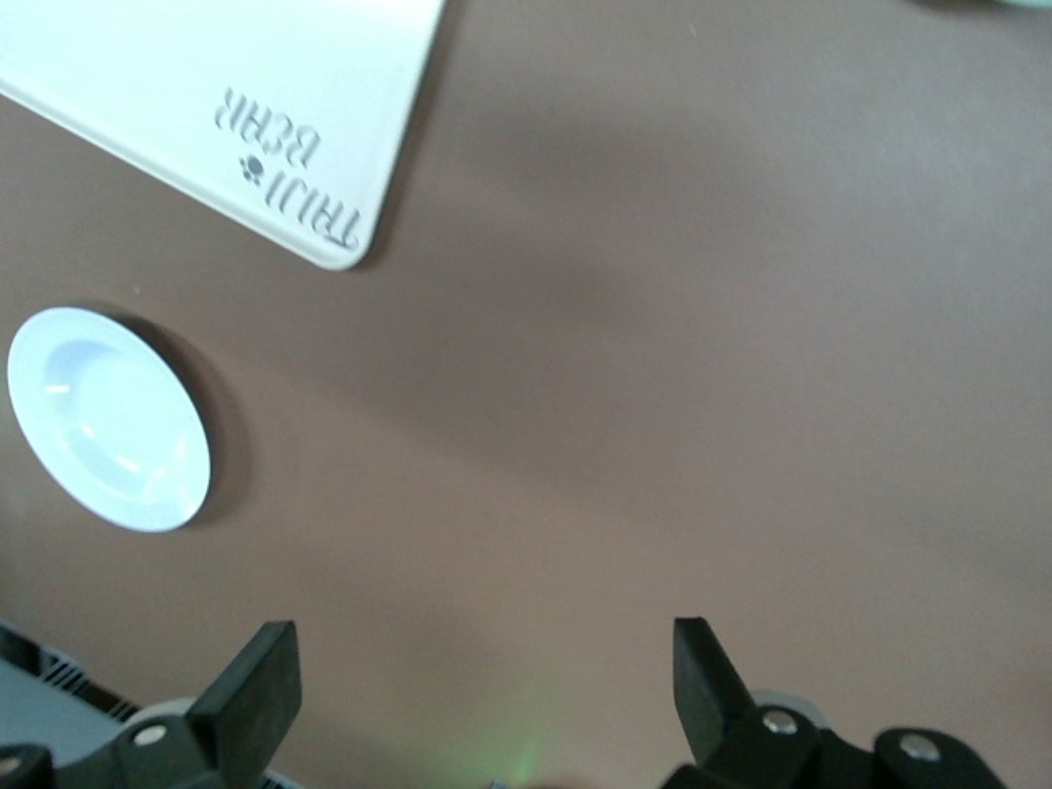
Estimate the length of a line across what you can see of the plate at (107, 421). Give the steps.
Actual span ≈ 21.9 cm
Edge pixels: (28, 321), (189, 518)
Span in pixels = √((189 − 28)² + (518 − 321)²) = 254 px
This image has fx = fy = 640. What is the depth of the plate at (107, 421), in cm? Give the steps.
Distance from the camera = focal length × actual span / span in pixels = 640 × 21.9 / 254 = 55.2 cm
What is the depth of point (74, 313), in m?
0.53
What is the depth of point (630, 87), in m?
0.38
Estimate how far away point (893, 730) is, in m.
0.10
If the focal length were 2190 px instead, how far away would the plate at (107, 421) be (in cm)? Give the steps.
Distance from the camera = focal length × actual span / span in pixels = 2190 × 21.9 / 254 = 188.8 cm
